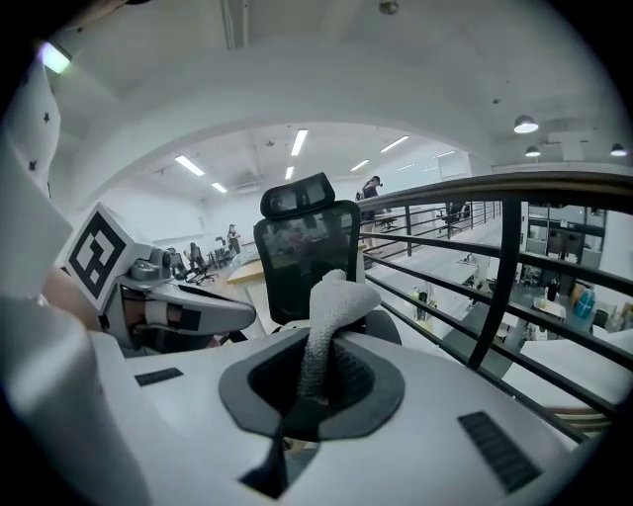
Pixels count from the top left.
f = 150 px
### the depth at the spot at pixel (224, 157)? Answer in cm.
324.5 cm

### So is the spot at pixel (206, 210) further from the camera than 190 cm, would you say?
yep

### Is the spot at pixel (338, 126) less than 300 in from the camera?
yep

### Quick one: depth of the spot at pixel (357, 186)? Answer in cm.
508.4 cm

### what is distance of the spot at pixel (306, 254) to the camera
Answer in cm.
65.3 cm

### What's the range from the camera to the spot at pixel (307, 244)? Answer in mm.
652 mm

